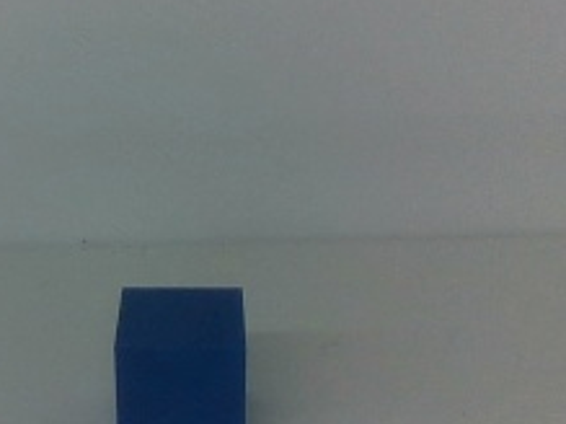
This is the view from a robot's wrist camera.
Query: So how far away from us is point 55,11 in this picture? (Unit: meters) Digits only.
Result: 0.576
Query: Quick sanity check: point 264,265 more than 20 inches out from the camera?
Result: Yes
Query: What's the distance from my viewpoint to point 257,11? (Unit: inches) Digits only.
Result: 23.2
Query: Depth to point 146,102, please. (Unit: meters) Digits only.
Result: 0.600
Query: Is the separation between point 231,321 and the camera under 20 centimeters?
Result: No
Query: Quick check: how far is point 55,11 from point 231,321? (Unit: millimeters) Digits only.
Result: 211
